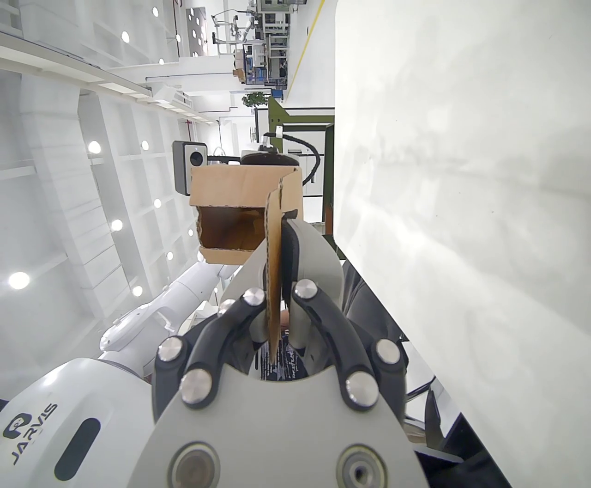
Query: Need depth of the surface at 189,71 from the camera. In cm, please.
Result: approximately 403.8 cm
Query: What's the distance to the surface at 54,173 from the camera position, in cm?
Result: approximately 290.0 cm
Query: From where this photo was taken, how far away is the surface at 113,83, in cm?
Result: approximately 332.4 cm
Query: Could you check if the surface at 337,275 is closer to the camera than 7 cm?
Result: no
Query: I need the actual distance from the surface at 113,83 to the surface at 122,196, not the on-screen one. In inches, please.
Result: approximately 72.3 in
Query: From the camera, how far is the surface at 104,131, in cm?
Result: approximately 355.5 cm
